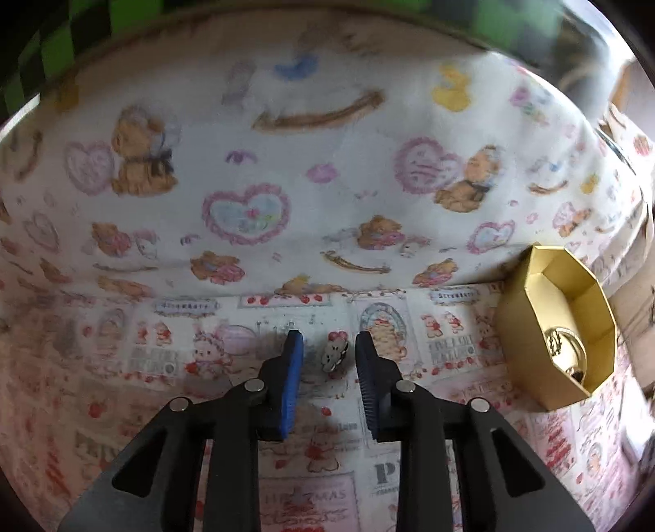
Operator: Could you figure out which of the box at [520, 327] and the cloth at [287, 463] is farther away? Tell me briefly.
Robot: The box is further.
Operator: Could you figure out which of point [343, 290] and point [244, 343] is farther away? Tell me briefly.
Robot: Point [343, 290] is further.
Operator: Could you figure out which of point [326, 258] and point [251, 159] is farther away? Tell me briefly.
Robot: Point [326, 258] is further.
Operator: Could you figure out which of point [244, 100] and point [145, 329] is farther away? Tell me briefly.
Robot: Point [145, 329] is further.
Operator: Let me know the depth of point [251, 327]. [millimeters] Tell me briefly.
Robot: About 134 mm from the camera.
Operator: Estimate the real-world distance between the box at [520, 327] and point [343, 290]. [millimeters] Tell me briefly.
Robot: 120 mm or so.
